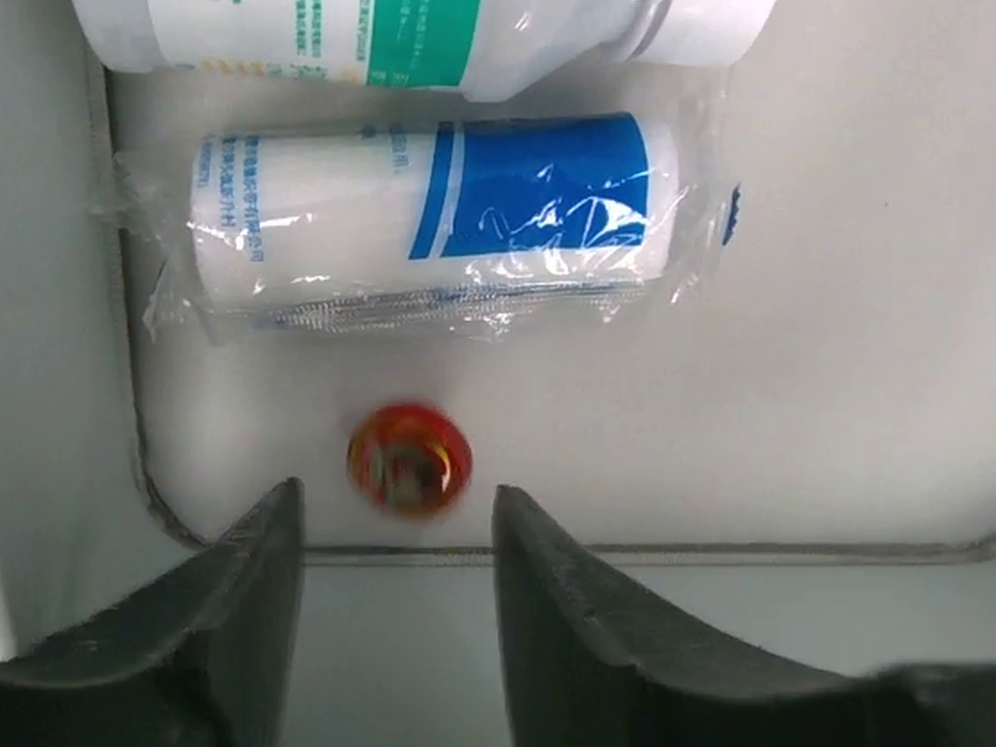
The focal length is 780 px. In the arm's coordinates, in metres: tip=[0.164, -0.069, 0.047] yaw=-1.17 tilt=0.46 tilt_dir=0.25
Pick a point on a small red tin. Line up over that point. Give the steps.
Small red tin: at (409, 448)
Spot straight below the gripper: (388, 438)
Offset right in the picture ~ 0.004 m
Offset up in the picture ~ -0.003 m
Picture right, in the arm's axes = (cos(yaw), sin(yaw)) = (cos(-1.17), sin(-1.17)) = (0.390, -0.921)
Picture up, in the arm's axes = (-sin(yaw), cos(yaw)) = (0.921, 0.390)
Move = offset right * picture right + offset up * picture up = 0.004 * (0.390, -0.921) + (-0.003) * (0.921, 0.390) = (-0.001, -0.005) m
Goal = tip + move = (0.164, -0.069) + (-0.001, -0.005) = (0.163, -0.074) m
Distance to move = sqrt((-0.001)**2 + (-0.005)**2) = 0.005 m
Already lined up (within 0.02 m)? 0.005 < 0.02, so yes
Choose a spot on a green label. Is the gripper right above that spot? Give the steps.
Green label: at (403, 68)
Spot straight below the gripper: (388, 438)
Offset right in the picture ~ 0.000 m
Offset up in the picture ~ 0.076 m
Picture right, in the arm's axes = (cos(yaw), sin(yaw)) = (cos(-1.17), sin(-1.17)) = (0.390, -0.921)
Picture up, in the arm's axes = (-sin(yaw), cos(yaw)) = (0.921, 0.390)
Move = offset right * picture right + offset up * picture up = 0.000 * (0.390, -0.921) + 0.076 * (0.921, 0.390) = (0.070, 0.030) m
Goal = tip + move = (0.164, -0.069) + (0.070, 0.030) = (0.234, -0.039) m
Distance to move = sqrt(0.070**2 + 0.030**2) = 0.076 m
Lined up (within 0.02 m)? 0.076 >= 0.02, so no
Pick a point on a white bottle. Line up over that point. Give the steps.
White bottle: at (466, 33)
Spot straight below the gripper: (388, 438)
Offset right in the picture ~ 0.008 m
Offset up in the picture ~ 0.081 m
Picture right, in the arm's axes = (cos(yaw), sin(yaw)) = (cos(-1.17), sin(-1.17)) = (0.390, -0.921)
Picture up, in the arm's axes = (-sin(yaw), cos(yaw)) = (0.921, 0.390)
Move = offset right * picture right + offset up * picture up = 0.008 * (0.390, -0.921) + 0.081 * (0.921, 0.390) = (0.078, 0.024) m
Goal = tip + move = (0.164, -0.069) + (0.078, 0.024) = (0.242, -0.045) m
Distance to move = sqrt(0.078**2 + 0.024**2) = 0.082 m
Already lined up (within 0.02 m)? 0.082 >= 0.02, so no
